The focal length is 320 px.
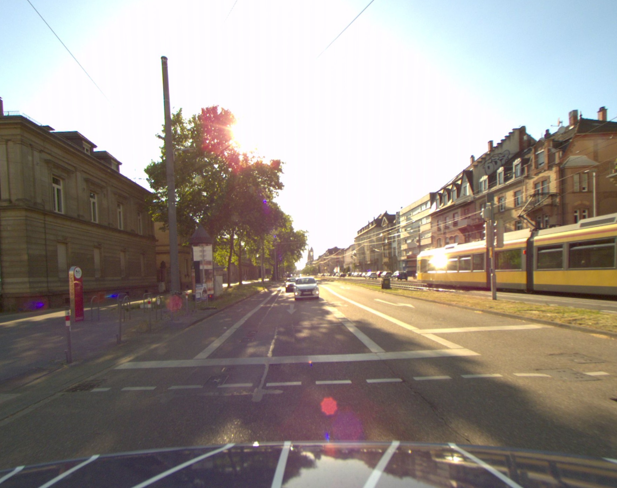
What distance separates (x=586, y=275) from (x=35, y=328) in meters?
21.5

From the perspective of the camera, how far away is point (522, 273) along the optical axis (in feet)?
58.2

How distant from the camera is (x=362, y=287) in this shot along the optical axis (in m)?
31.4

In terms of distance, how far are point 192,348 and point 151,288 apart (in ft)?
82.3

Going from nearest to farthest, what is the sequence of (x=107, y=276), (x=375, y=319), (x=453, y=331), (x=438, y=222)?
(x=453, y=331)
(x=375, y=319)
(x=107, y=276)
(x=438, y=222)

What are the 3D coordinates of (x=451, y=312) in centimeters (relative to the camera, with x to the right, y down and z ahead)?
(522, 259, 1198)

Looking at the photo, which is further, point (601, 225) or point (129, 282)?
point (129, 282)

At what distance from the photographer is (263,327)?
1040cm

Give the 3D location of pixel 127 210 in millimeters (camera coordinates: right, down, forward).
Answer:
(-15415, -2769, 26585)

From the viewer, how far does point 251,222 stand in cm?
3098

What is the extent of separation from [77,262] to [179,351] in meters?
16.7

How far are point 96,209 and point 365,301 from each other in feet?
64.8

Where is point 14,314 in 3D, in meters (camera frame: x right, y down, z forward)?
(-14.79, 3.49, 14.77)

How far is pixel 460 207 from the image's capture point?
52.6 m

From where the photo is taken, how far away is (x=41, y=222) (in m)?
16.7

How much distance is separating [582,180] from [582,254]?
25.1 m

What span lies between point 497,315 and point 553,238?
835cm

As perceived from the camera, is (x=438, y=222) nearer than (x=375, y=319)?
No

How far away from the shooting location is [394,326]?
9.67m

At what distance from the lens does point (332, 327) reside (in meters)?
10.00

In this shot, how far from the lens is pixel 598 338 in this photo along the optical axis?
681 centimetres

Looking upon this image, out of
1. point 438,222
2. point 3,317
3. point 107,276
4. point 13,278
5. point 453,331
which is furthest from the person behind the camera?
point 438,222

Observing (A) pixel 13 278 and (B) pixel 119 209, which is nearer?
(A) pixel 13 278
